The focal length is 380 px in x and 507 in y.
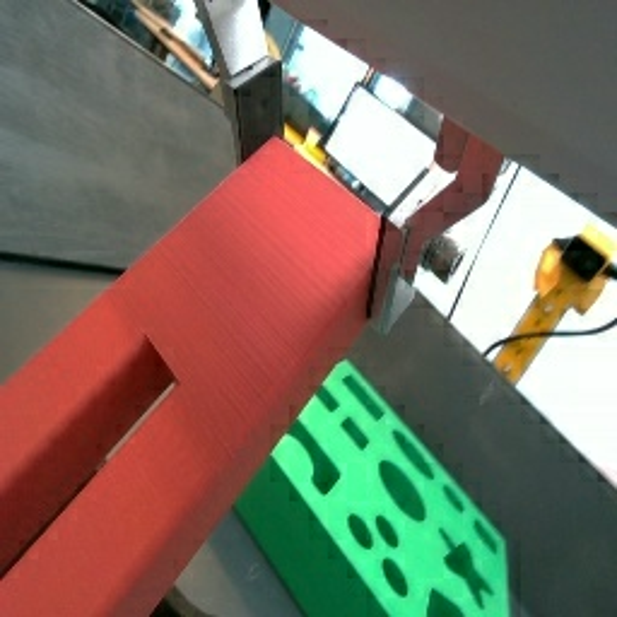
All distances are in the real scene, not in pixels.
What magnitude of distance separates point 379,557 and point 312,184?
0.701 ft

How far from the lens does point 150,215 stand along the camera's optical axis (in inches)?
16.95

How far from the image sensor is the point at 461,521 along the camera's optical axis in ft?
1.229

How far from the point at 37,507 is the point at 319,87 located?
12.507ft

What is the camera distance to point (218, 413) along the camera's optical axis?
101mm

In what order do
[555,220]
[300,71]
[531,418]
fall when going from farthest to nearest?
[300,71] > [555,220] > [531,418]

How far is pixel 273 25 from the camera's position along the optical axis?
374.2cm

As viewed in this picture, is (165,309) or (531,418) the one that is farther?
(531,418)

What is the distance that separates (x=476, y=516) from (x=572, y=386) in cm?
205.7

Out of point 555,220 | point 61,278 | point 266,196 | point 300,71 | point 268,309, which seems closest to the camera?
point 268,309

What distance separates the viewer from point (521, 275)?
225.3cm

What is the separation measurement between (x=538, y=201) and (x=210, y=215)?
2.649m

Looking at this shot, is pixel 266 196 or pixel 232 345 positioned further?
pixel 266 196

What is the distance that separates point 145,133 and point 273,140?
1.156ft

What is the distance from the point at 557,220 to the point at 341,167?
4.550 ft

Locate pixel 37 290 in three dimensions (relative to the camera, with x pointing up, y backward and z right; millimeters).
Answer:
(11, -309, -219)

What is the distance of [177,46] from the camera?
287.3 centimetres

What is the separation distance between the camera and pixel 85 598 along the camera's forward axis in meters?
0.084

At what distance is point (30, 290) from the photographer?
30.4 centimetres

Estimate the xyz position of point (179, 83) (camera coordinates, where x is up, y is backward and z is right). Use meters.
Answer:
(0.224, -0.496, -0.162)

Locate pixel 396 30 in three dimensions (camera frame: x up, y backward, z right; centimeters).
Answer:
(4.1, -7.2, 1.8)

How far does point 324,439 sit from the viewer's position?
32.1 cm

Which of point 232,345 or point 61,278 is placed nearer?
point 232,345
